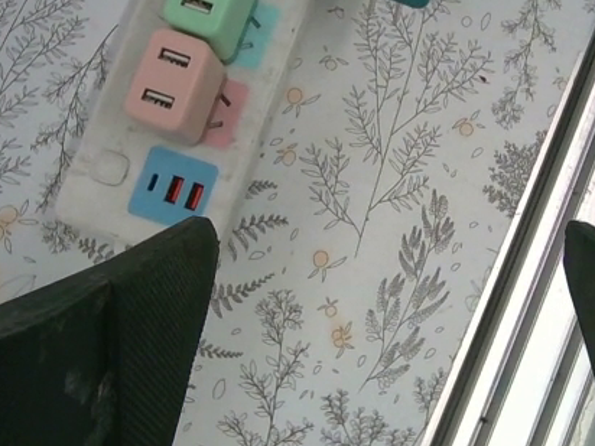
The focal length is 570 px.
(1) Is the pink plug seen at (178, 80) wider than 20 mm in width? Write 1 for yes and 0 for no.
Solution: 1
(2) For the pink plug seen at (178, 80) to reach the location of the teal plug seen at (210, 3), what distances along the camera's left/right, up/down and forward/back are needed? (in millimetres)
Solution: right 11, then up 33, then forward 6
